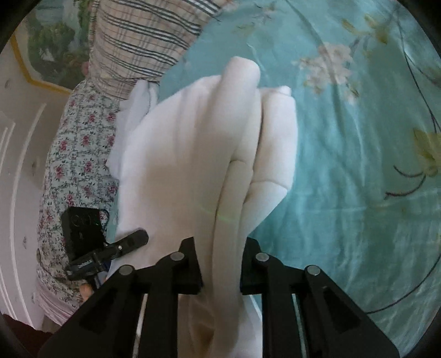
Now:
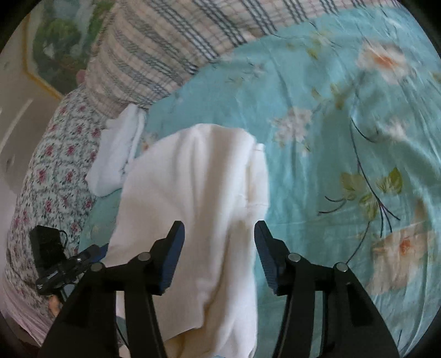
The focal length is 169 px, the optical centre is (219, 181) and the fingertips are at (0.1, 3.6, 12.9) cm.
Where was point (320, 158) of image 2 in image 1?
[377, 106]
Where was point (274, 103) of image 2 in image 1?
[298, 42]
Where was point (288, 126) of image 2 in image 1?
[321, 66]
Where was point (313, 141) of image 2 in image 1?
[360, 82]
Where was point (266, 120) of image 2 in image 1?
[291, 62]
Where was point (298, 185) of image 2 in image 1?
[351, 147]
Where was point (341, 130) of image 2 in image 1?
[395, 69]
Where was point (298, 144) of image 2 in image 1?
[340, 88]
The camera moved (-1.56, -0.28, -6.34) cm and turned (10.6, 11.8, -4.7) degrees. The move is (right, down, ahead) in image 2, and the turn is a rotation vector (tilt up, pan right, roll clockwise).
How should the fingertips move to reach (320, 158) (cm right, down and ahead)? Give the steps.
Match in image 1: (377, 106)
Lens distortion: too large to triangulate
Estimated depth ~ 16.0 cm
Right of the camera ~ 11.2 cm
Down from the camera ~ -2.5 cm
Offset = (right, down, depth) - fingertips = (11.2, -2.5, 16.0) - (0.1, 3.6, 12.9) = (11.1, -6.1, 3.1) cm
Would closing now pinch that exact spot? no
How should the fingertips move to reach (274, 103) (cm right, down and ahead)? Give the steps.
Match in image 1: (298, 42)
Lens distortion: too large to triangulate
Estimated depth ~ 22.8 cm
Right of the camera ~ 8.5 cm
Down from the camera ~ -11.9 cm
Offset = (right, down, depth) - fingertips = (8.5, -11.9, 22.8) - (0.1, 3.6, 12.9) = (8.4, -15.5, 9.9) cm
Would closing now pinch that exact spot? no
